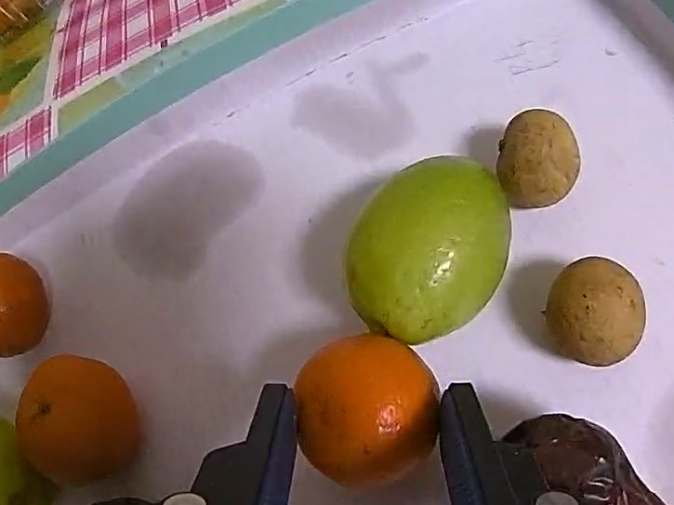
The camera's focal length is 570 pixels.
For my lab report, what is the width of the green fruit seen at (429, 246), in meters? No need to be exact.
It's about 0.04 m across.
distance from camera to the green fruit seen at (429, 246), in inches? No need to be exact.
Its depth is about 5 in.
